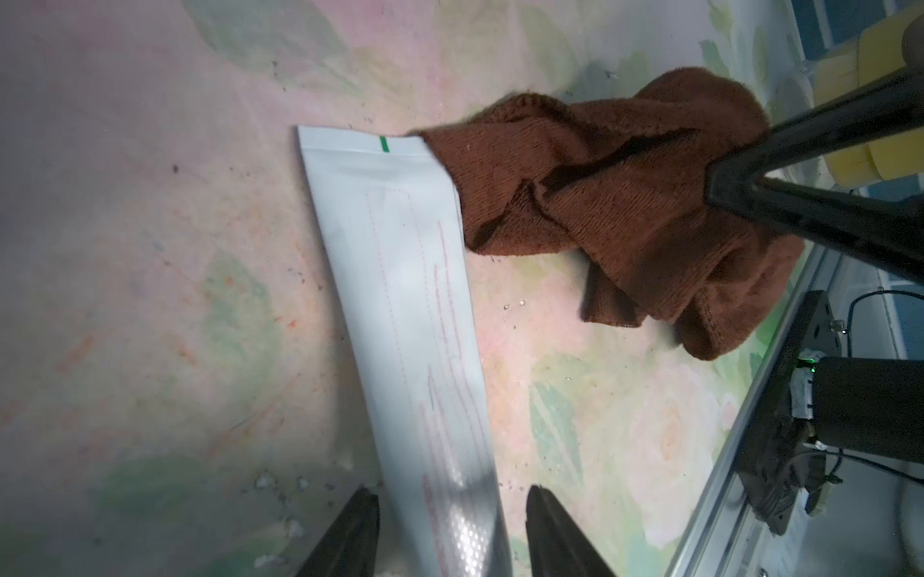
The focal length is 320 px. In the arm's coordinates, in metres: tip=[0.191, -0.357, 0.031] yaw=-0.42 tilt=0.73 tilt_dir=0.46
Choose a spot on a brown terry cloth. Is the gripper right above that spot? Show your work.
Brown terry cloth: at (588, 175)
Where the gripper would land: (452, 490)
Gap right in the picture ≈ 0.064 m
Gap up in the picture ≈ 0.103 m
Picture right, in the arm's axes = (cos(yaw), sin(yaw)) = (cos(-0.42), sin(-0.42)) = (0.913, -0.408)
Picture up, in the arm's axes = (-sin(yaw), cos(yaw)) = (0.408, 0.913)
Move = gap right × picture right + gap up × picture up = 0.064 × (0.913, -0.408) + 0.103 × (0.408, 0.913) = (0.100, 0.068) m
Goal = tip + move = (0.191, -0.357) + (0.100, 0.068) = (0.291, -0.289) m
Distance to move = √(0.100² + 0.068²) = 0.121 m
Lined up (within 0.02 m)? 0.121 ≥ 0.02, so no
